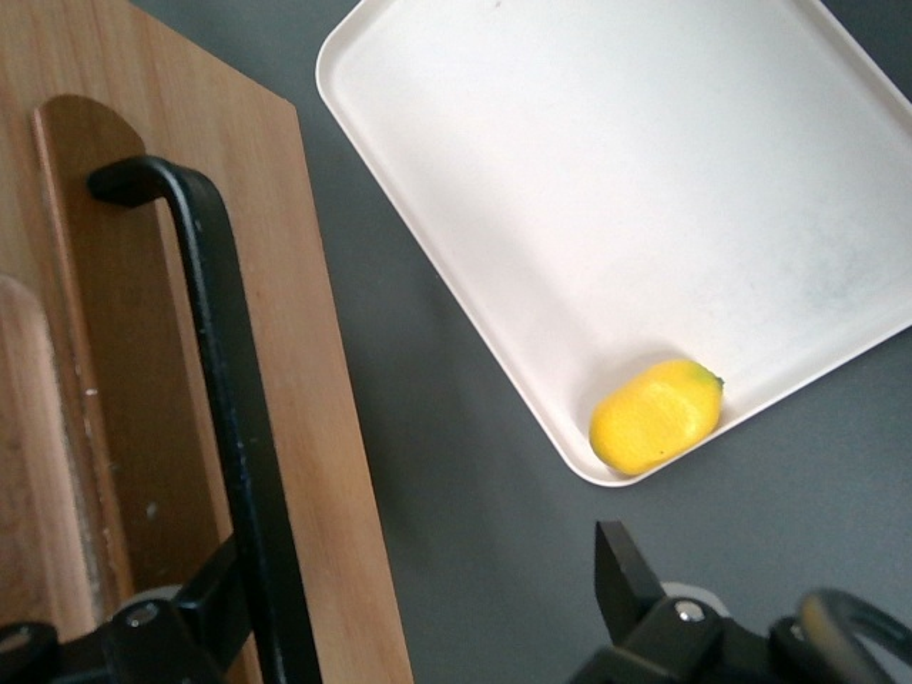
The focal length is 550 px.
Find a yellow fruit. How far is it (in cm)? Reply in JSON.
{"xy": [666, 409], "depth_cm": 30.6}
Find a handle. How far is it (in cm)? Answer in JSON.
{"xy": [134, 181], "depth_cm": 13.7}
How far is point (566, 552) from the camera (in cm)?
37.7
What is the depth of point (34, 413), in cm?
12.5
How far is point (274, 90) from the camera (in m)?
0.437
